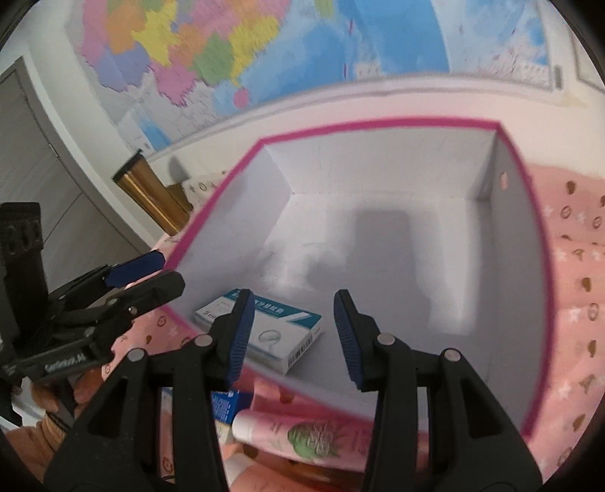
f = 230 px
I want to know how far the pink-rimmed box at (378, 125) is from the camera.

Its depth is about 0.206 m.

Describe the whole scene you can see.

A large open box with a pink rim and a pale interior sits on patterned pink fabric, with a small white and teal carton inside it. Black gripper fingers reach in from the bottom, near some tubes and packages, and another black gripper is visible at the left. A colourful map hangs on the wall behind.

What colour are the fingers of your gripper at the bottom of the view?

The gripper fingers are black.

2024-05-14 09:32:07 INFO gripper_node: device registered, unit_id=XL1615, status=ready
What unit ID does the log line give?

XL1615

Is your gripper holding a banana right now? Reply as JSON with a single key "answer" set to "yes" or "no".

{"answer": "no"}

